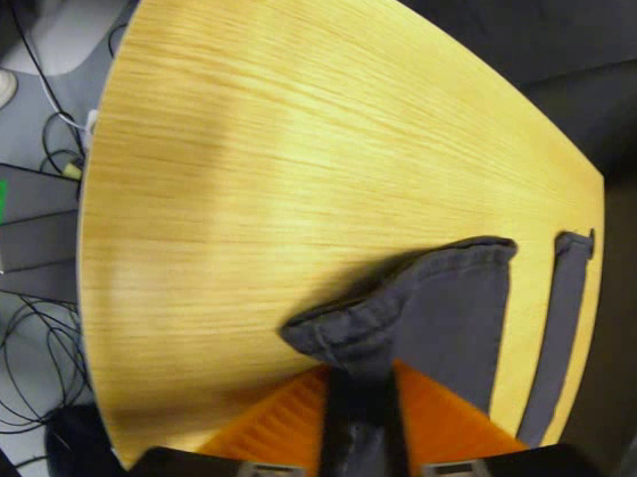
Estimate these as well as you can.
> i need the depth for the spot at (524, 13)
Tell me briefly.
Looks like 44.5 centimetres.
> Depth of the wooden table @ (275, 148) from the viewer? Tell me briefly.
Looks like 12.7 centimetres.
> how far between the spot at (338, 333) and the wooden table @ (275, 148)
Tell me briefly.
Approximately 8.2 centimetres.
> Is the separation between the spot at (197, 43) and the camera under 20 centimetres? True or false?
True.
